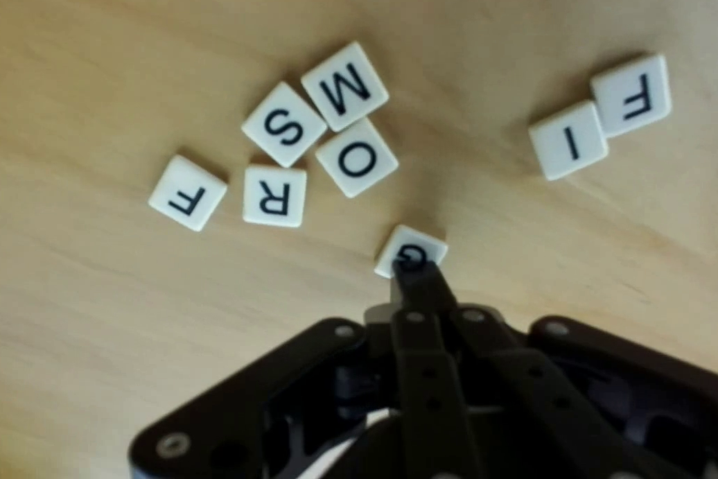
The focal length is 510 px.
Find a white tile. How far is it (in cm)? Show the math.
Location: (342, 84)
Endpoints: (316, 107), (373, 69)
Size in the image = √((373 - 316)² + (107 - 69)²) = 69 px
Actual size ≈ 1.9 cm
Distance = focal length × actual size / size in the image = 510 × 1.9 / 69 = 14.0 cm
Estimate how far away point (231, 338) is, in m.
0.19
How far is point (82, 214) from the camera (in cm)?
16.4
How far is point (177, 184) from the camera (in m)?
0.15
